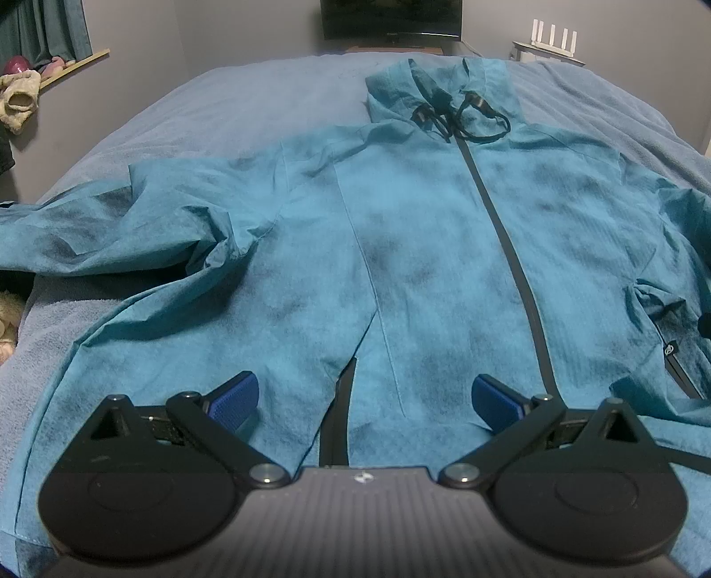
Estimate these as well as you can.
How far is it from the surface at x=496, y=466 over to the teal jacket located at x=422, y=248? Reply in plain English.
roughly 245 millimeters

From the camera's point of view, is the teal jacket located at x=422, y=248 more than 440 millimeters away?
No

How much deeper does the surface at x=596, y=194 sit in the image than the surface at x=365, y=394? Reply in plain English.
Looks like 120 millimeters.

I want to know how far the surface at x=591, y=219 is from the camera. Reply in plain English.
Approximately 307 millimeters.

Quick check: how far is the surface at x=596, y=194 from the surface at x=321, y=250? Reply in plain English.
About 355 millimeters, straight-line.

